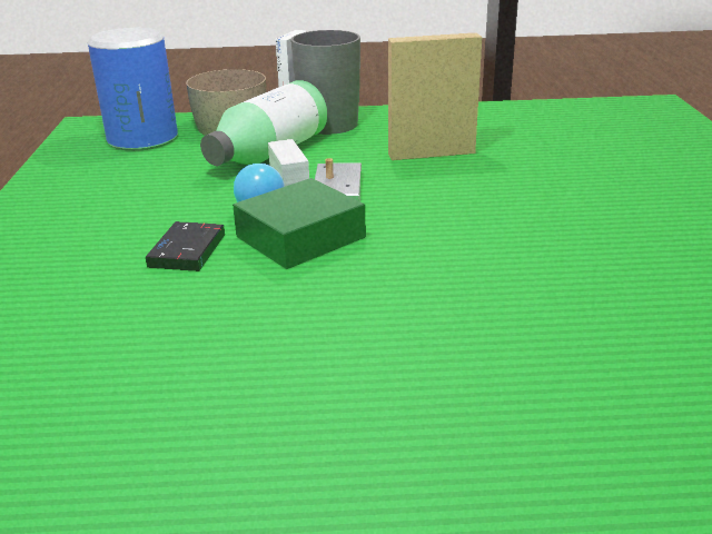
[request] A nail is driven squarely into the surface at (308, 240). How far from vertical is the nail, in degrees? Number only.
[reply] 90
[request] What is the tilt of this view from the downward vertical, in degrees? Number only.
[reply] 60
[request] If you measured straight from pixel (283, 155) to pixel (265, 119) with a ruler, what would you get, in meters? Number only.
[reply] 0.06
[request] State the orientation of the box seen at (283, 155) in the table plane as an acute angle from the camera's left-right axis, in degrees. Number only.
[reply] 72
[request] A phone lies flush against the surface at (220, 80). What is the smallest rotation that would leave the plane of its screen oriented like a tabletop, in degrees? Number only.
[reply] 88
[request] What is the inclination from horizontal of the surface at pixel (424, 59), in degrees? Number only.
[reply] 90
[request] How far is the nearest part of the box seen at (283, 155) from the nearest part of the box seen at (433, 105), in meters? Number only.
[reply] 0.09
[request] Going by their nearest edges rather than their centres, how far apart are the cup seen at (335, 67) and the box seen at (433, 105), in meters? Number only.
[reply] 0.08
